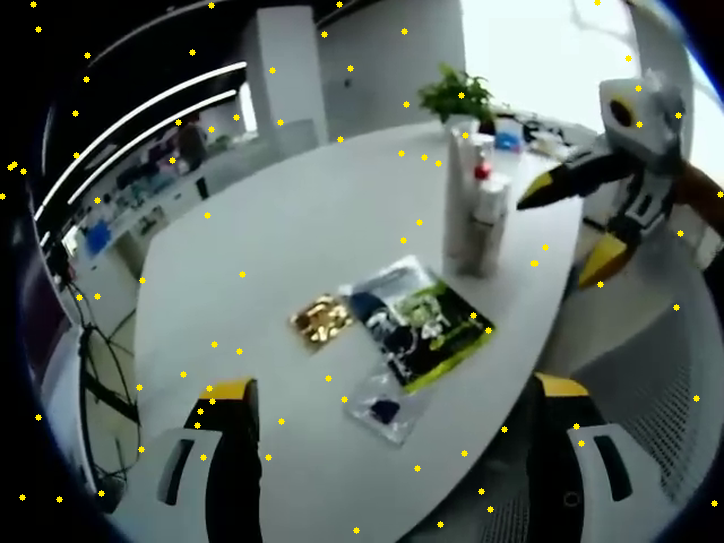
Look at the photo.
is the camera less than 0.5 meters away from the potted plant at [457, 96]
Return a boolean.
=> false
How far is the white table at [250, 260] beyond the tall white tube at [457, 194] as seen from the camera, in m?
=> My estimate is 0.158 meters.
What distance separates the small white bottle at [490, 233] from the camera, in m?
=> 0.245 meters, roughly.
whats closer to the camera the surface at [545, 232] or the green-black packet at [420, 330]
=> It looks like the green-black packet at [420, 330] is nearer.
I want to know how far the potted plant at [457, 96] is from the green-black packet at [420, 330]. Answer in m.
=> Estimated: 1.013 meters.
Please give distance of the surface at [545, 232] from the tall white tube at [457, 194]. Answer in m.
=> I'd say 0.255 meters.
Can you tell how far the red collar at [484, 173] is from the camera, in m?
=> It's 0.243 meters away.
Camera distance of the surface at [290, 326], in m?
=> I'd say 0.269 meters.
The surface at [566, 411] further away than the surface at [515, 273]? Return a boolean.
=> false
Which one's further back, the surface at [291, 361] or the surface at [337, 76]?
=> Looks like the surface at [337, 76].
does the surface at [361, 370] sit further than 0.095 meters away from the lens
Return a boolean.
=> true
